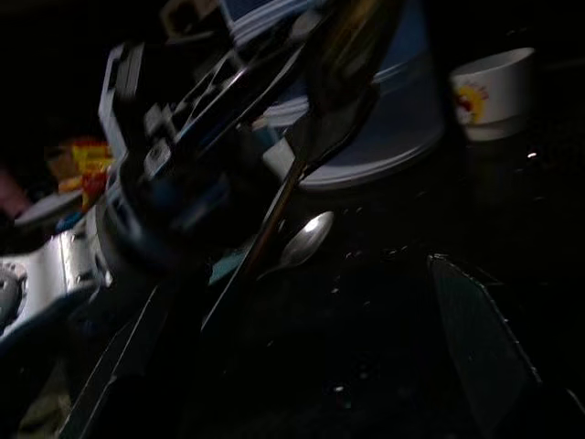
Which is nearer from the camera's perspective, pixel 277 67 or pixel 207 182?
pixel 277 67

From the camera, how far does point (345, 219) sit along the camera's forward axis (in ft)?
1.29

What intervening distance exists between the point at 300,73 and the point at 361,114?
0.159 ft

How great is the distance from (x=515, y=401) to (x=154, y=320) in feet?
0.23

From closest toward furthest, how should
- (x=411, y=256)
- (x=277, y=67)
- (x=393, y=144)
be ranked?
(x=277, y=67) < (x=411, y=256) < (x=393, y=144)

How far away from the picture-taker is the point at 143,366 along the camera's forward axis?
0.07 metres

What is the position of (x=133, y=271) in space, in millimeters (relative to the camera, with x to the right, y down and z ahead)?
(-72, 28, 168)

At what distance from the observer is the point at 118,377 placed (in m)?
0.06

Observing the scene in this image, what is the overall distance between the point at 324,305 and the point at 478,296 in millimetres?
203

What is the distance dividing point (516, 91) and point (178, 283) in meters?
0.44

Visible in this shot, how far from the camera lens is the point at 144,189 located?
155 mm

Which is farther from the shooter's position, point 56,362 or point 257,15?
point 257,15

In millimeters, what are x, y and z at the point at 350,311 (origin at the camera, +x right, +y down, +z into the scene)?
(41, 71, 258)

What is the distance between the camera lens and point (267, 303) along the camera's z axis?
0.31 m

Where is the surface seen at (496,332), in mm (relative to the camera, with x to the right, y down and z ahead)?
(41, 24, 72)

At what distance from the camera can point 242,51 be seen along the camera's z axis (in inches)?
4.91

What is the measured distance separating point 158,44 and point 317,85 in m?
0.11

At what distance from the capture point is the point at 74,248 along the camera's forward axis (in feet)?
0.60

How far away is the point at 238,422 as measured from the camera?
208 mm

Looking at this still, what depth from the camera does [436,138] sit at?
470 mm

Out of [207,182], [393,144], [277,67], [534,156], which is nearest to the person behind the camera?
[277,67]

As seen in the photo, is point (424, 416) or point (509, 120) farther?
point (509, 120)
